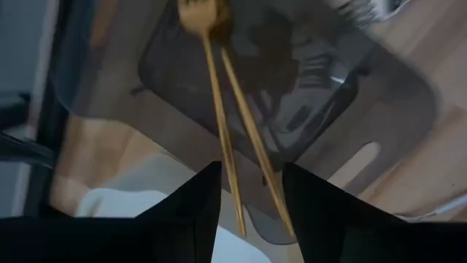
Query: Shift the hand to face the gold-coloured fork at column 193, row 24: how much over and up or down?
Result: Shift it 1.6 inches to the left and 2.8 inches up.
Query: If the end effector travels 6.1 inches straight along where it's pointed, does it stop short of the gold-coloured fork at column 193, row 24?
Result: no
